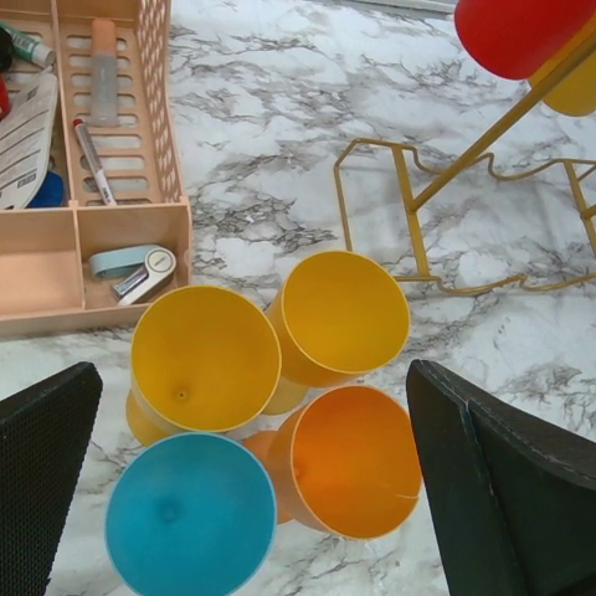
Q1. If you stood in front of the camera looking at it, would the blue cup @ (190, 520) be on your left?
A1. no

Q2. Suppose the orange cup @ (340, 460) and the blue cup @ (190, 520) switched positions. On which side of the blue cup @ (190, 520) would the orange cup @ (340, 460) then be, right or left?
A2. left

